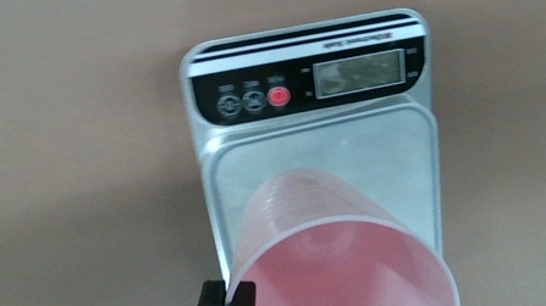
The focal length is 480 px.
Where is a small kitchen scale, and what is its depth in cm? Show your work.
Location: (329, 95)
Edge pixels: (198, 161), (437, 128)
Apparent size = √((437 − 198)² + (161 − 128)²) = 241 px
Real size ≈ 14.5 cm
Depth = focal length × real size ÷ apparent size = 480 × 14.5 ÷ 241 = 28.9 cm
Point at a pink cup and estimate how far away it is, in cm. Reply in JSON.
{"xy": [345, 278], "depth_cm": 23.0}
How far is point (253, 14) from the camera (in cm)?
27.3
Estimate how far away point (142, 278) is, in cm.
32.1
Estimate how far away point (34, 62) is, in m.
0.262
